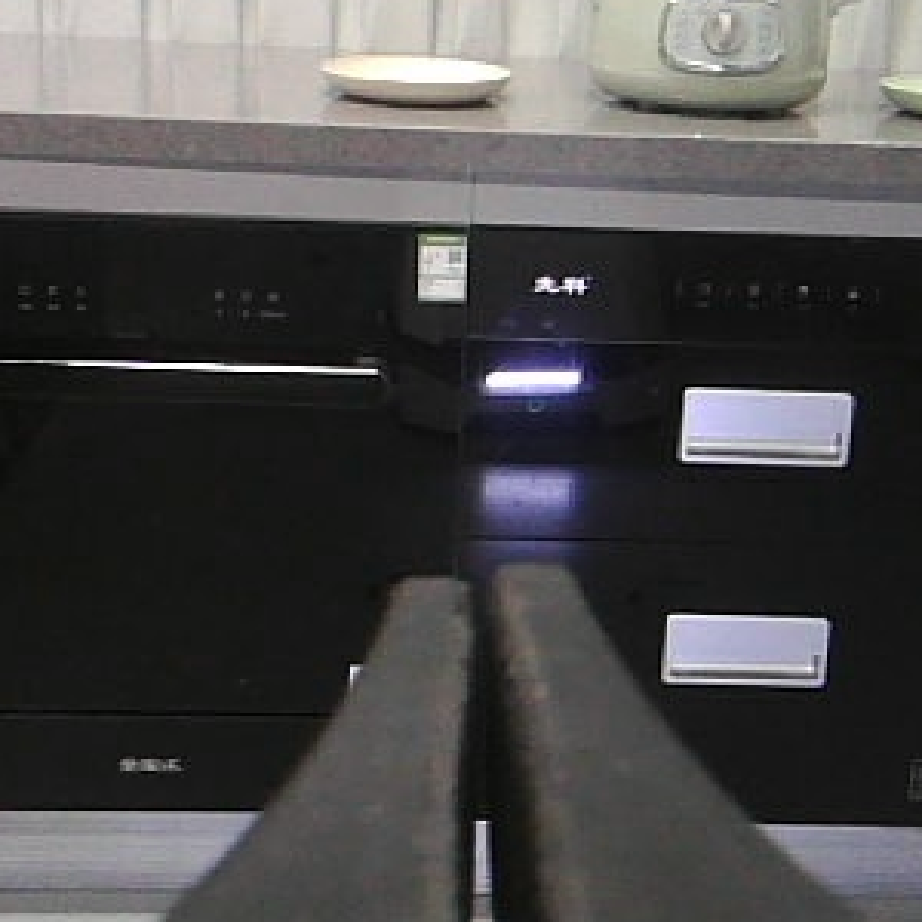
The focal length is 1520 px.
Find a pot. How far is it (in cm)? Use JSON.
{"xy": [726, 44], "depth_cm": 144.4}
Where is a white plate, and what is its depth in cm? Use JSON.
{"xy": [376, 75], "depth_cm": 148.3}
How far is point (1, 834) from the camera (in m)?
1.53
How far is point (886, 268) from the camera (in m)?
1.42
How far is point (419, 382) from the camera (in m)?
1.43
